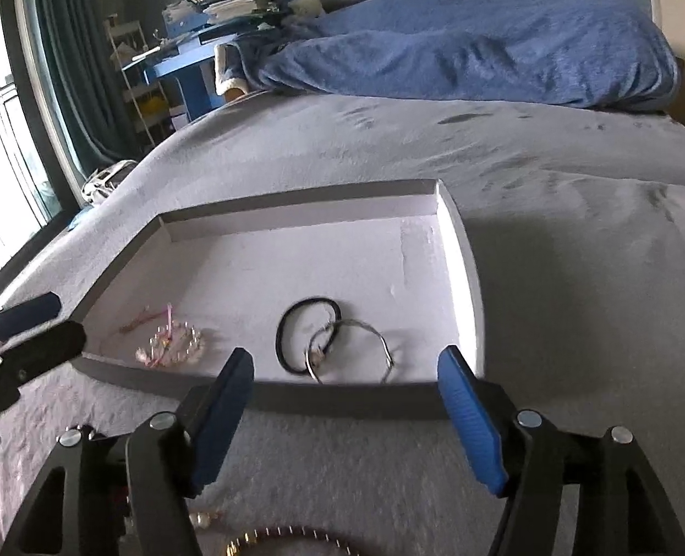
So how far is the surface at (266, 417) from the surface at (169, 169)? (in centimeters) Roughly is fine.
55
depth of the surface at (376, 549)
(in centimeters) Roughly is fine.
11
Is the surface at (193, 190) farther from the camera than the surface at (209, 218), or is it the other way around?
surface at (193, 190)
